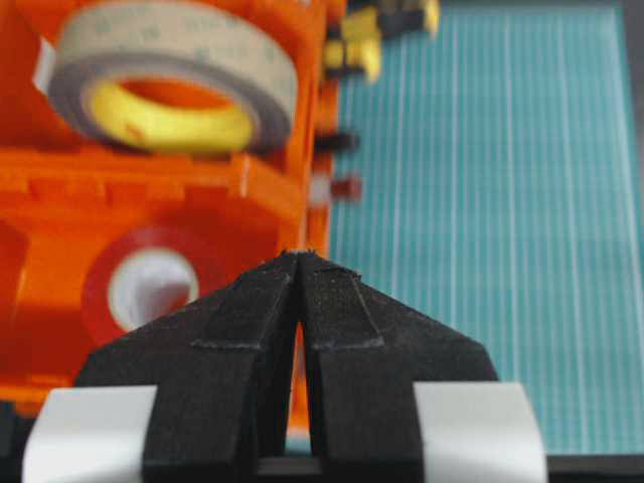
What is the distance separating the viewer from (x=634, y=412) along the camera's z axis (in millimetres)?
88

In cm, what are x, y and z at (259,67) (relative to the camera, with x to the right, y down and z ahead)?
(-2.2, -7.4, 28.1)

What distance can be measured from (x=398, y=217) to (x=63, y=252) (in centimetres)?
31.6

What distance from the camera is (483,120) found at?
60.6cm

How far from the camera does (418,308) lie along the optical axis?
0.547 m

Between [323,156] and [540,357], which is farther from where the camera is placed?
[323,156]

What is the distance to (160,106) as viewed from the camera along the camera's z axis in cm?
34.7

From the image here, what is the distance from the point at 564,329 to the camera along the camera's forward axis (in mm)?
100

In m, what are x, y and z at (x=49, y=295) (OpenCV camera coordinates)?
(-0.138, 0.031, 0.339)

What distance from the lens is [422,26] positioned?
16.99 inches

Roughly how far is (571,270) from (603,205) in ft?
0.225

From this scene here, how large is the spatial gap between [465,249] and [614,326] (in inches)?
18.46

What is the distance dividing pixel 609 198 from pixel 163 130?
1.342 ft

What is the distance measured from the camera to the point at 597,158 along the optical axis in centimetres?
57.9

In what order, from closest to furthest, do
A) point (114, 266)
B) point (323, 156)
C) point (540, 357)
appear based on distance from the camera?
point (540, 357), point (114, 266), point (323, 156)

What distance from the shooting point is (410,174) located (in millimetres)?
593

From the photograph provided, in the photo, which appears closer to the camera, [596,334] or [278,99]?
[596,334]

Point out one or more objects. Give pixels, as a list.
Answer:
- tape (151, 288)
